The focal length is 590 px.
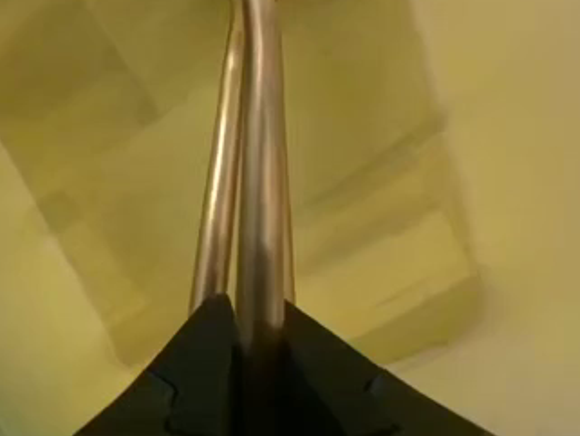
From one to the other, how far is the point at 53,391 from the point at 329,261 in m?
0.094

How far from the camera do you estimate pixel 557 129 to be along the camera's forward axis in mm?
166

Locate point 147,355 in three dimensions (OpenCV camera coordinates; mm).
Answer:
(-43, 42, 173)

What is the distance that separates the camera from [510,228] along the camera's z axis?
175mm

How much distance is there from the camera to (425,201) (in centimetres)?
16.8

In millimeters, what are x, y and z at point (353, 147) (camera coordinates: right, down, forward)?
(16, -18, 158)

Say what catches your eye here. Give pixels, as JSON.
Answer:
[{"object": "gold spoon", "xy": [252, 158]}]

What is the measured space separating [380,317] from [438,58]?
0.075 meters

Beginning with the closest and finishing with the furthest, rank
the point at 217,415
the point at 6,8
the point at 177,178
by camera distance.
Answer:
the point at 217,415 → the point at 6,8 → the point at 177,178

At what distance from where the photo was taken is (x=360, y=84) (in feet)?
0.499

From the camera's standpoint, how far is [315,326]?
0.093m

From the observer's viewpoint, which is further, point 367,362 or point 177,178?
point 177,178

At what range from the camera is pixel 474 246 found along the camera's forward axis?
6.92 inches

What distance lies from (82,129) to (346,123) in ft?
0.223

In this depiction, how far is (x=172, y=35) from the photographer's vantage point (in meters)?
0.139

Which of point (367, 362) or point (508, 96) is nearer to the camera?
point (367, 362)

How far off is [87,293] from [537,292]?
13.1cm

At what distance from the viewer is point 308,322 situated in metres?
0.093
